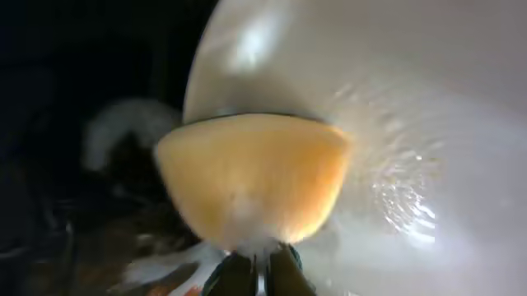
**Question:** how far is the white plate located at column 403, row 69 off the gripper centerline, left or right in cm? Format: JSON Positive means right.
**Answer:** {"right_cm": 4.8}

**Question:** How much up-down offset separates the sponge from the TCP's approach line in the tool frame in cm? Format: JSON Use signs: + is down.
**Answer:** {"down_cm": -3.1}

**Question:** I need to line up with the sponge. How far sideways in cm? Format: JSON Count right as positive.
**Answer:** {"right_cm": -0.2}

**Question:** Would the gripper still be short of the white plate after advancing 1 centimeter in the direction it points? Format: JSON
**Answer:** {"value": true}

